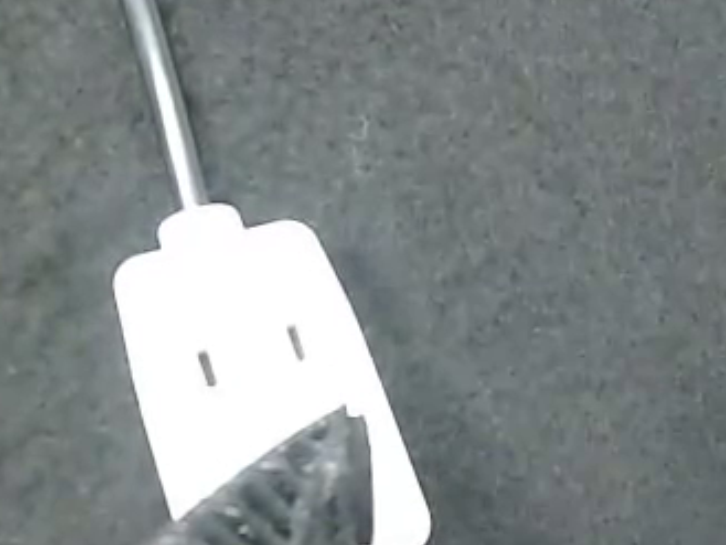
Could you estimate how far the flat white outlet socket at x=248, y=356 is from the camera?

5.1in

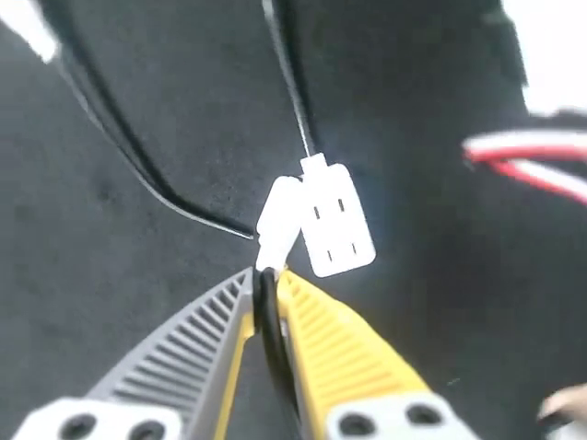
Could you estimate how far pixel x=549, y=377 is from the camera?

9.5in

